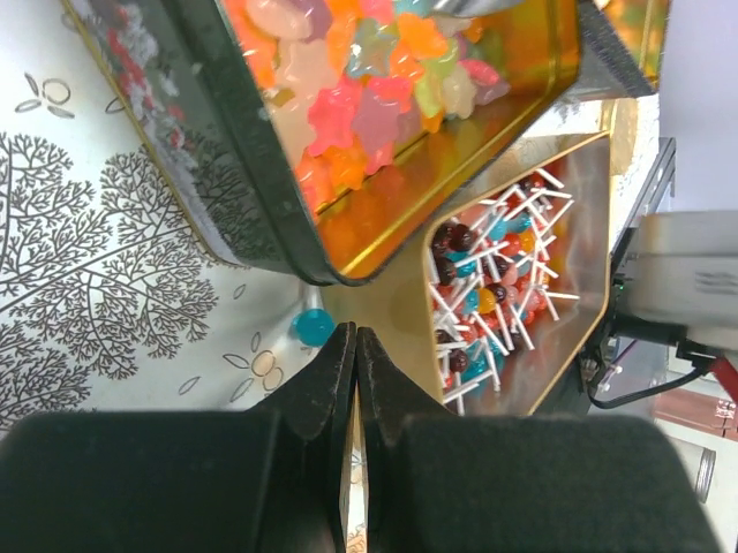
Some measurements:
the leaf-patterned tabletop seen at (x=117, y=289) distance to camera:
0.12 m
estimated depth of the lollipop tin seen at (x=386, y=317):
0.15 m
measured distance the leaf-patterned tabletop seen at (x=117, y=289) to the lollipop tin seen at (x=386, y=317):
0.08 m
the surface at (x=319, y=345) distance from lens:
0.17 m
depth of the surface at (x=144, y=532):
0.03 m
the surface at (x=498, y=244) depth:
0.25 m
the surface at (x=225, y=134) camera depth:
0.09 m
